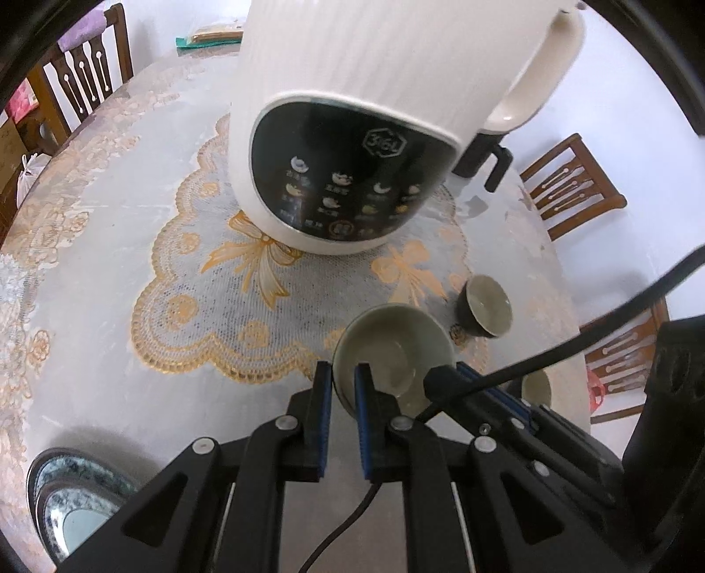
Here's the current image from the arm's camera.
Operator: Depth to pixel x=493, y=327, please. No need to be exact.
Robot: 21 centimetres
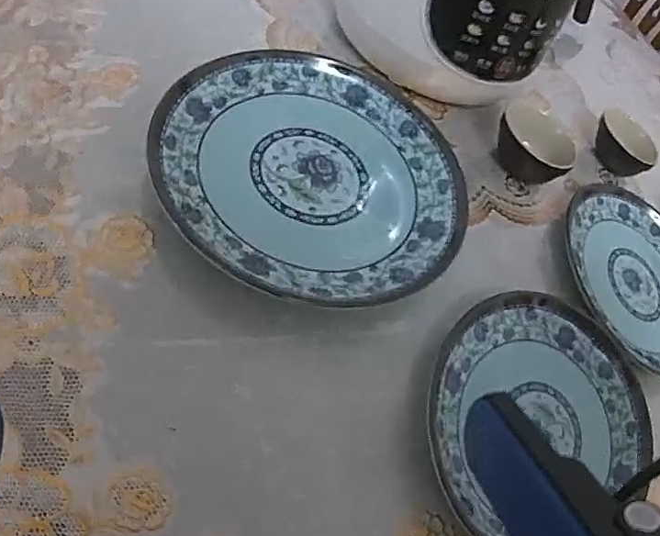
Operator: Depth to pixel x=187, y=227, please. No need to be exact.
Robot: 25 centimetres
